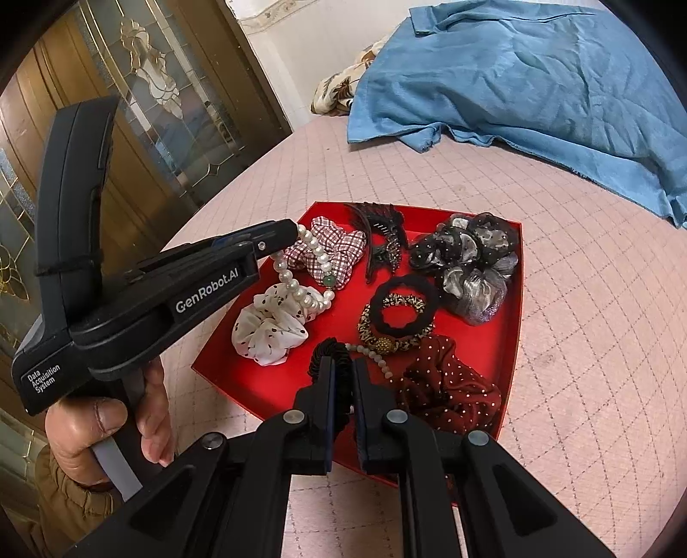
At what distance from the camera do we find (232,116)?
0.801 m

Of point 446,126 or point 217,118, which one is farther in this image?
point 217,118

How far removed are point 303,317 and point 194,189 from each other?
901 mm

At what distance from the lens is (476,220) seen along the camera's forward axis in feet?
0.635

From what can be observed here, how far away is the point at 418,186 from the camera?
0.329 m

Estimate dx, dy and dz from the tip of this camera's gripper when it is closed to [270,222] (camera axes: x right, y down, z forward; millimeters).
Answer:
(-47, -86, 38)

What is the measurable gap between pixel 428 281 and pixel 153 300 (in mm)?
189

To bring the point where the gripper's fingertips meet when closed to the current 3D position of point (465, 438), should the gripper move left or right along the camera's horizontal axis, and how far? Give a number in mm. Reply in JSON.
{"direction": "right", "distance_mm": 37}

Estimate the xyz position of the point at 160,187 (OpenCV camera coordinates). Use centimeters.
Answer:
(-62.3, -37.9, 70.5)

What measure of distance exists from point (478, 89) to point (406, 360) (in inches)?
18.18

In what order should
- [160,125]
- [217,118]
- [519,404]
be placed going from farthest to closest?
[217,118], [160,125], [519,404]

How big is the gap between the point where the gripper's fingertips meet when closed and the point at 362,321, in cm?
8.6

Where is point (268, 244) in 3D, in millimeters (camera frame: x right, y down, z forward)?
(-42, -31, 149)

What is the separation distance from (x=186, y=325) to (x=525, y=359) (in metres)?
0.215

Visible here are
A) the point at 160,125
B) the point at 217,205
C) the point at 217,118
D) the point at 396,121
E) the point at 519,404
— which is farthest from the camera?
the point at 217,118

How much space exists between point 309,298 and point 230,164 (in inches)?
37.79

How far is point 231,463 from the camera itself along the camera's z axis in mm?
60

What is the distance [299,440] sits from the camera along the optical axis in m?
0.071

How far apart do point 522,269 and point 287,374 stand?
209mm

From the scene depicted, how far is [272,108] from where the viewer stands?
0.892m

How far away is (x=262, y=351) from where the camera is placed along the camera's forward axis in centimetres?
18.9

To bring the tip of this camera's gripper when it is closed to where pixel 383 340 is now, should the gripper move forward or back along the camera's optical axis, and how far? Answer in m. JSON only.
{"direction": "forward", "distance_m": 0.066}

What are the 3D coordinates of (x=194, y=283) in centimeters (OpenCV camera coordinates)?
(-5.1, -0.4, 8.3)

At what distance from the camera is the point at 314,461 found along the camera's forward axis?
0.210 ft

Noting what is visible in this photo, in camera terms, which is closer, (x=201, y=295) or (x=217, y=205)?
(x=201, y=295)

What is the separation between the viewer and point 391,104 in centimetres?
42.4

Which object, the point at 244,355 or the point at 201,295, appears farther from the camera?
the point at 244,355
